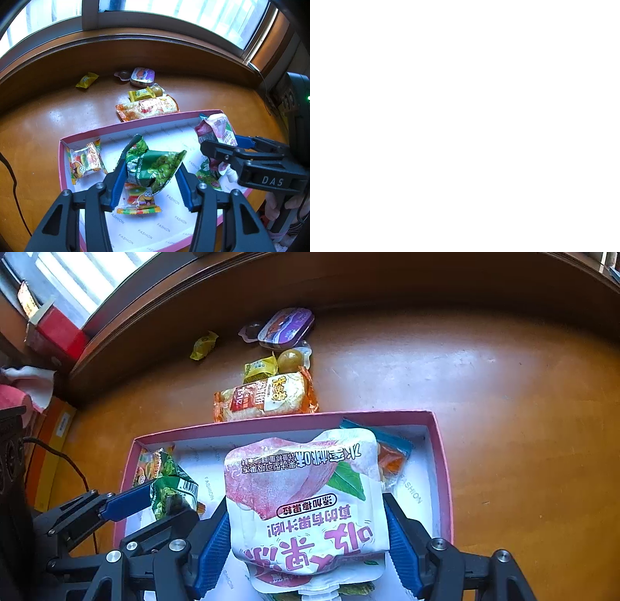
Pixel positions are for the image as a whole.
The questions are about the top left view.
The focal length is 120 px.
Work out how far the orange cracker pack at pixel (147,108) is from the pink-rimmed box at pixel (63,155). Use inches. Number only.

6

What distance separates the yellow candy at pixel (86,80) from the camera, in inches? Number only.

8

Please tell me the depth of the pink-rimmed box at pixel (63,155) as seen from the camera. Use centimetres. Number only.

12

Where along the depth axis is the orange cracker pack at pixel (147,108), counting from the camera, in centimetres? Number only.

18

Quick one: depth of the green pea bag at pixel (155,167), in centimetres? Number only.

11

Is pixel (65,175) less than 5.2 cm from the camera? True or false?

false

